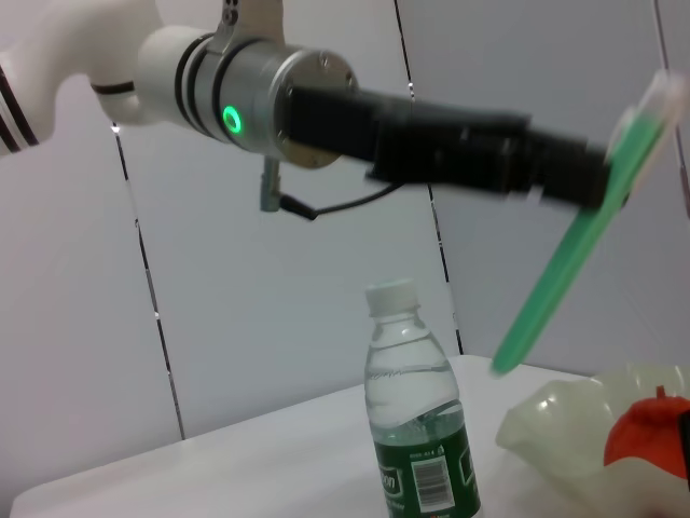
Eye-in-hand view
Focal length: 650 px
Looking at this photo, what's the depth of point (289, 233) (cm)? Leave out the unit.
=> 87.1
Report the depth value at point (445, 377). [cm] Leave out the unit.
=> 41.1
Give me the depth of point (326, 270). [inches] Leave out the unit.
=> 35.1
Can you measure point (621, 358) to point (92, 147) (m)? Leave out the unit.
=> 0.644
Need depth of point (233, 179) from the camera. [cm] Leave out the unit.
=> 84.2
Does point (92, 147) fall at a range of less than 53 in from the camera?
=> yes
